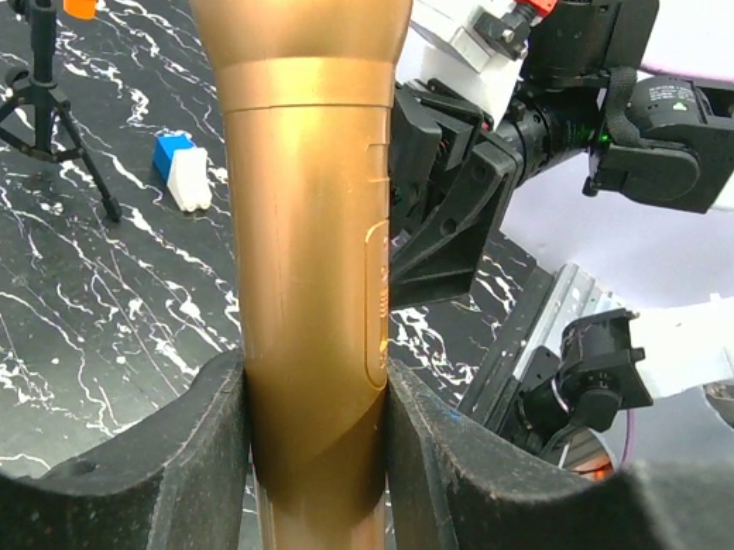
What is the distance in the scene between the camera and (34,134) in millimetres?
535

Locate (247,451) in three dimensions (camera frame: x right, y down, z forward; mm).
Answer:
(-28, 41, 126)

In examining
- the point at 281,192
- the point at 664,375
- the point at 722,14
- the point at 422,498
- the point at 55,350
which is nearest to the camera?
the point at 422,498

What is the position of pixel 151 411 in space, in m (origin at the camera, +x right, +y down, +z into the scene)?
(-0.170, 0.107, 0.420)

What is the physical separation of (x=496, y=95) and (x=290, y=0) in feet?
0.700

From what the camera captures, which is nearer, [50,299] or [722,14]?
[50,299]

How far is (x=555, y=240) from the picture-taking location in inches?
31.30

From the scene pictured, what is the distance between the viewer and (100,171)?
54.3 cm

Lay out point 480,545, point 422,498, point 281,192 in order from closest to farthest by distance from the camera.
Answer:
point 480,545 < point 422,498 < point 281,192

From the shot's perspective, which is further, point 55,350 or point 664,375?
point 664,375

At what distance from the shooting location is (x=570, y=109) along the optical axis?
35.6 cm

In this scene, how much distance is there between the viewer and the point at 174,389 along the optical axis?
0.439 meters

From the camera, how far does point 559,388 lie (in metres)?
0.534

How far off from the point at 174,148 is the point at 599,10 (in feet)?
1.328

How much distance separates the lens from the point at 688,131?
330 millimetres

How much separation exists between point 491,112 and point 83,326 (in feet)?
1.158

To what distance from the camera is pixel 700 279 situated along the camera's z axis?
739 mm

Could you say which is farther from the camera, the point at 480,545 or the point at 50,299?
the point at 50,299

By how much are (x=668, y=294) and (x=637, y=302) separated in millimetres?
41

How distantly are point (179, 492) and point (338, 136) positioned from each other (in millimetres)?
68

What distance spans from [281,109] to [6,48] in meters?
0.660

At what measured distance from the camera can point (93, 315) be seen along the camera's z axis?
0.447 meters

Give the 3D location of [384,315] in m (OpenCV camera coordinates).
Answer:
(0.004, 0.009, 0.123)
